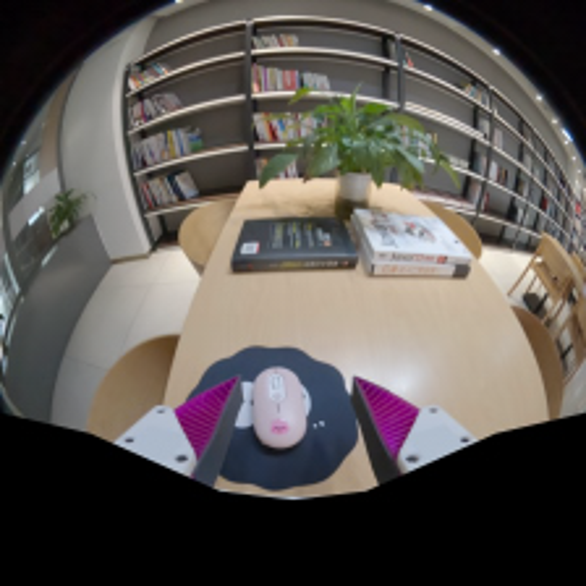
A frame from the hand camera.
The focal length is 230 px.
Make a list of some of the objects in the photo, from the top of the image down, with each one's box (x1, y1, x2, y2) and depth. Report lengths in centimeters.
green potted plant: [259, 86, 460, 220], 39.1 cm
white book: [175, 173, 199, 199], 167.0 cm
wooden chair: [178, 199, 235, 275], 74.5 cm
wooden chair: [424, 201, 481, 259], 73.9 cm
white book: [353, 209, 471, 264], 44.4 cm
black book: [233, 217, 358, 272], 46.0 cm
wooden chair: [86, 335, 178, 442], 33.5 cm
black mouse pad: [191, 348, 358, 492], 23.7 cm
pink computer mouse: [251, 366, 306, 450], 22.7 cm

